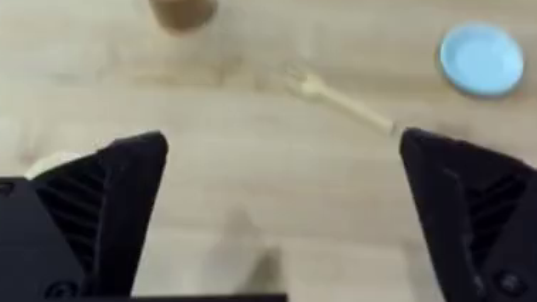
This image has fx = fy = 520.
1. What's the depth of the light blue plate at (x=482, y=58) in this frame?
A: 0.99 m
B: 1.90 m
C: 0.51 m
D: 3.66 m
C
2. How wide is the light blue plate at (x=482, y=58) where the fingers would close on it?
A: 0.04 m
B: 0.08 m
B
